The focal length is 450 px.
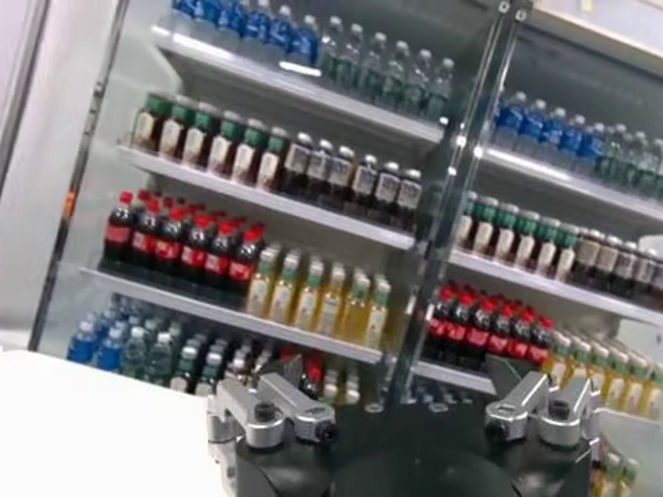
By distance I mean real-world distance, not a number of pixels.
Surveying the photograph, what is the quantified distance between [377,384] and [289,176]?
67.0 cm

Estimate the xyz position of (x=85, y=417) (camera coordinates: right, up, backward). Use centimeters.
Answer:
(-26.9, -18.7, -50.9)

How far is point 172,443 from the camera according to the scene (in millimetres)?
507

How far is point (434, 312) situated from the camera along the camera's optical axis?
4.477ft

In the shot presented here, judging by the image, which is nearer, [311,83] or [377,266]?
[311,83]

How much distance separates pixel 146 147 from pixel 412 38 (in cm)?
91.3

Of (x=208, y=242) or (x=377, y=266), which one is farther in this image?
(x=377, y=266)

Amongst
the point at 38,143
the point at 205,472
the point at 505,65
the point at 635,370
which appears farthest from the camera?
the point at 38,143

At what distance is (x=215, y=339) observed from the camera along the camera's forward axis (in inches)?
59.19

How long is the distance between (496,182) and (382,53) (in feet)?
2.12

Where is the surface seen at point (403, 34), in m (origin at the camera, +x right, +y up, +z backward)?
(0.242, 0.714, -1.481)

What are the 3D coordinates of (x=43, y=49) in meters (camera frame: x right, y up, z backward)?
(-1.147, 0.796, -1.893)

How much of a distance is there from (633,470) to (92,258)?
1.84 metres

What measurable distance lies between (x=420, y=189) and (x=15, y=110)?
165.4 cm

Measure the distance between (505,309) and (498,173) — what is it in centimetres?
49.0

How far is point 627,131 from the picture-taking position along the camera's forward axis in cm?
146.1

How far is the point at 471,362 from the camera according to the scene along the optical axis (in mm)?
1379

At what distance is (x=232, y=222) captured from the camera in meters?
1.45

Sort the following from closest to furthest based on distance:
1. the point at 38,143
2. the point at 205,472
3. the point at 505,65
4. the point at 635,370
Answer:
the point at 205,472, the point at 505,65, the point at 635,370, the point at 38,143

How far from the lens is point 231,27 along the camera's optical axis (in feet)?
4.44

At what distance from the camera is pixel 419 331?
124.8 cm

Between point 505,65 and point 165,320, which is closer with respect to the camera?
point 505,65

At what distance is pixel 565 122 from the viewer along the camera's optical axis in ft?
4.68
